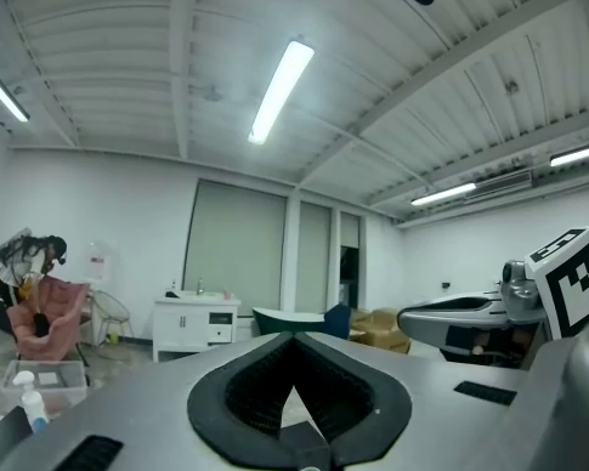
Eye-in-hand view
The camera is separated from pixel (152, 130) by 192 cm.
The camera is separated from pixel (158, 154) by 217 cm.
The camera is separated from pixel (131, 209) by 207 cm.
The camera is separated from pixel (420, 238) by 407 cm.
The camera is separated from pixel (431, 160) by 232 cm.
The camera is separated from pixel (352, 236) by 394 cm.
